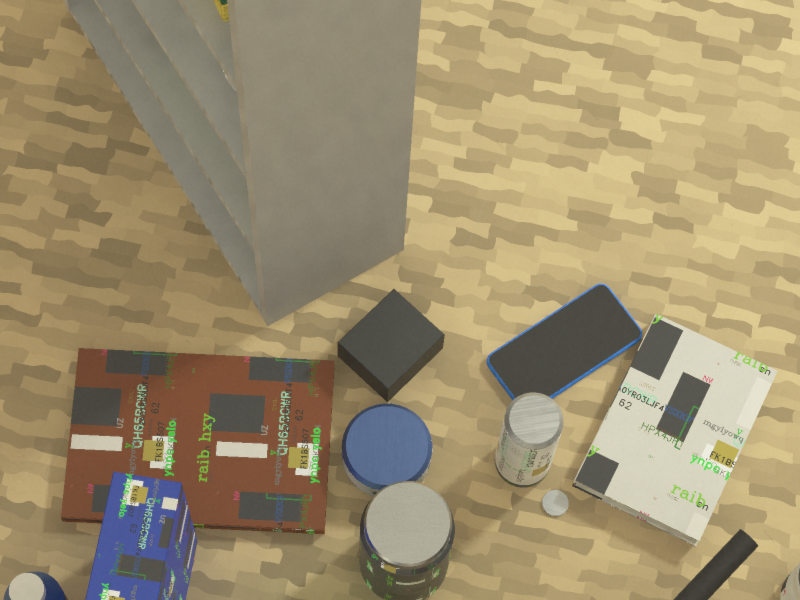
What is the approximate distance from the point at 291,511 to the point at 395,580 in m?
0.15

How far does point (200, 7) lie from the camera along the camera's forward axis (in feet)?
5.10

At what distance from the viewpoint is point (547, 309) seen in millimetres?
2005

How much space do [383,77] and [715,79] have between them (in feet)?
1.88

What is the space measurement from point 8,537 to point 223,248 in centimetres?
34.6

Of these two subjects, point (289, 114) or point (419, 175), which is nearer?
point (289, 114)

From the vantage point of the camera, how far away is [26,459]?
6.357 feet

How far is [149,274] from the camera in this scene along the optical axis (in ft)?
6.59

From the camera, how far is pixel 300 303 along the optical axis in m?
1.99

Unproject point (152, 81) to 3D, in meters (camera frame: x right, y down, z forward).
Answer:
(-0.228, -0.202, 1.890)

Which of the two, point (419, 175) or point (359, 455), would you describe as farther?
point (419, 175)

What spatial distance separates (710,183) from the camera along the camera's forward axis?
2058 mm

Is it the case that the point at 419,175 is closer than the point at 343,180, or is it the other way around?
the point at 343,180

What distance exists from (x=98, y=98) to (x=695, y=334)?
25.33 inches

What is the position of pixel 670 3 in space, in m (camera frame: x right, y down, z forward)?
(0.281, -0.308, 2.130)

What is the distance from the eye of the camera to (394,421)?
6.310ft

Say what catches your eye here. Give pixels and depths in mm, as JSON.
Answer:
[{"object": "jar", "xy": [405, 541], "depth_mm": 1774}, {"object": "phone", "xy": [565, 345], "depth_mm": 1983}]

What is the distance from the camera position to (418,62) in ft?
6.88
